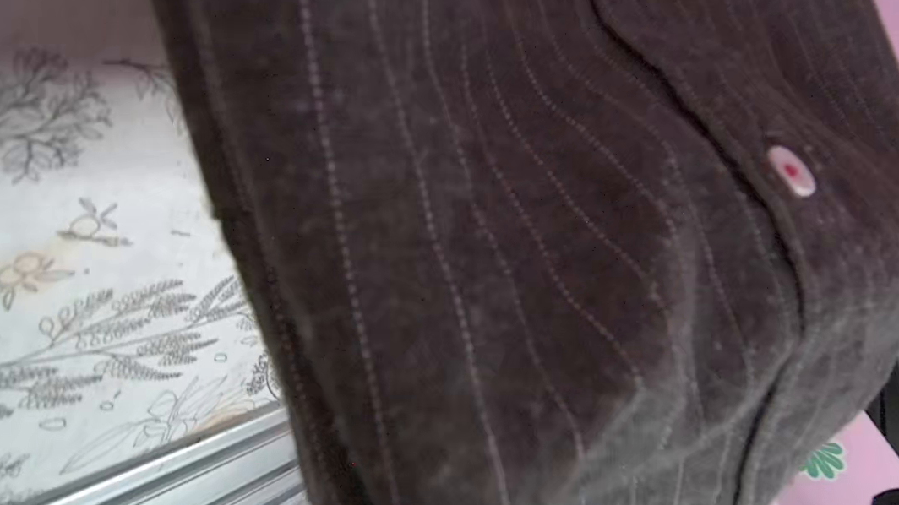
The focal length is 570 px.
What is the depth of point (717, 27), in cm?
16.7
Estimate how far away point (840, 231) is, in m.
0.126
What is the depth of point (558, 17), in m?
0.129
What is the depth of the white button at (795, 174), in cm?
12.1
